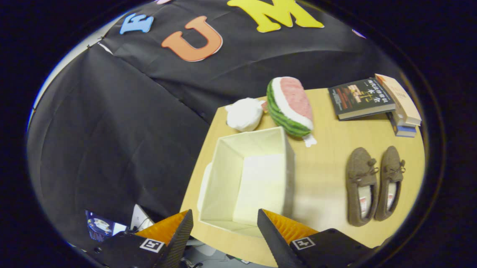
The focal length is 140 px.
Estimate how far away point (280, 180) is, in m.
0.381
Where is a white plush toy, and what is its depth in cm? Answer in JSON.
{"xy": [246, 111], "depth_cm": 51.4}
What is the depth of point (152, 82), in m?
0.710
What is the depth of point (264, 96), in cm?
73.0
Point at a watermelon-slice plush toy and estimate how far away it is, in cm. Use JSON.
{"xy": [288, 104], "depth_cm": 35.5}
